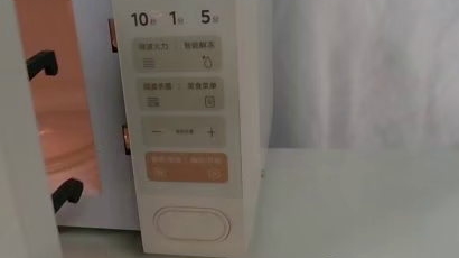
Measure the button @ (176,222) for me, longest side.
Answer:
It's about 5.7 centimetres long.
What depth does the camera see the button @ (176,222) at?
Answer:
It's roughly 32.5 centimetres from the lens.
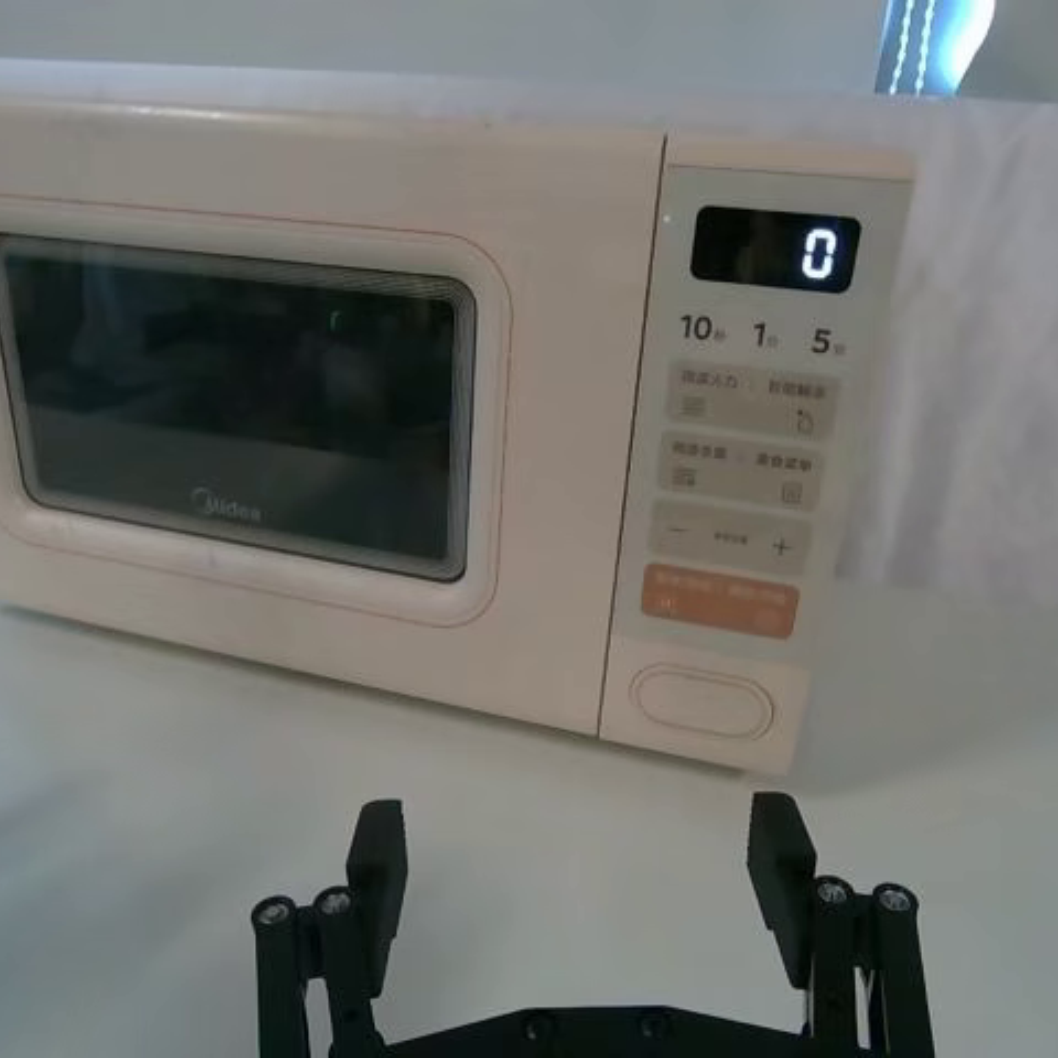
What depth does the camera see the button @ (706,704) at?
Answer:
It's roughly 35.2 centimetres from the lens.
